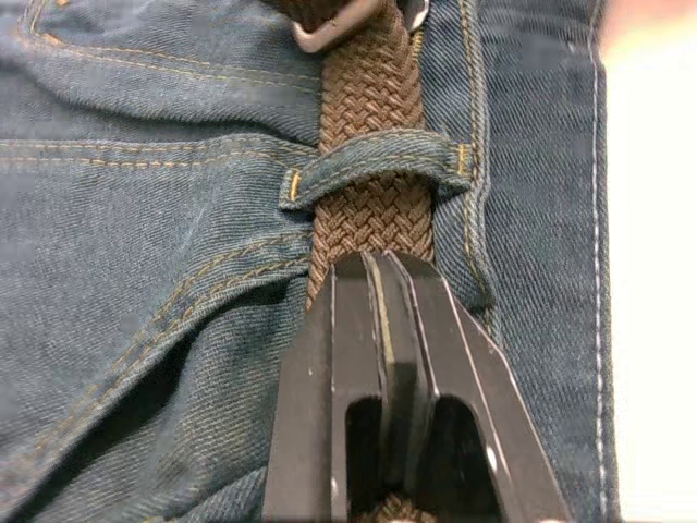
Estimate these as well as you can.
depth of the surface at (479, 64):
4.7 inches
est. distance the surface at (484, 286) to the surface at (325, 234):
1.4 inches
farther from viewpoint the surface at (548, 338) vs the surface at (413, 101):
The surface at (413, 101)
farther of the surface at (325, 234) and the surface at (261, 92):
The surface at (261, 92)
